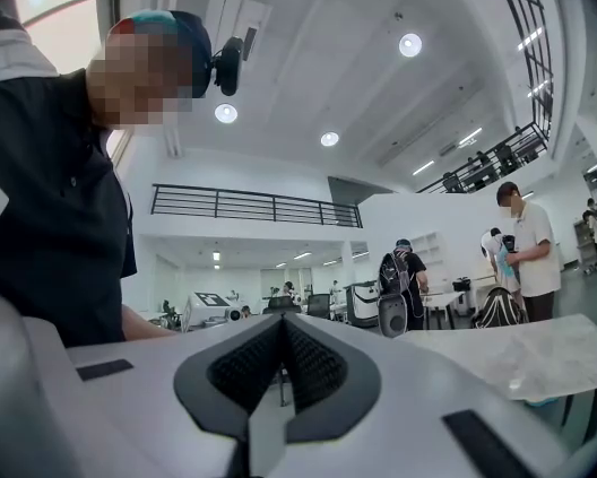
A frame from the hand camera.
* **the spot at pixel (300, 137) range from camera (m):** 5.21
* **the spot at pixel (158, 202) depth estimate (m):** 3.32
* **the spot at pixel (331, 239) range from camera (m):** 4.99
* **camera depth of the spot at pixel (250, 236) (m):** 3.96
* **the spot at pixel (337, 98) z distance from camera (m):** 4.03
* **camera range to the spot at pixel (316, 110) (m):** 4.30
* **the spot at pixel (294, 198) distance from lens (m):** 5.01
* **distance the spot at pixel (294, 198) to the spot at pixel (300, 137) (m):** 2.22
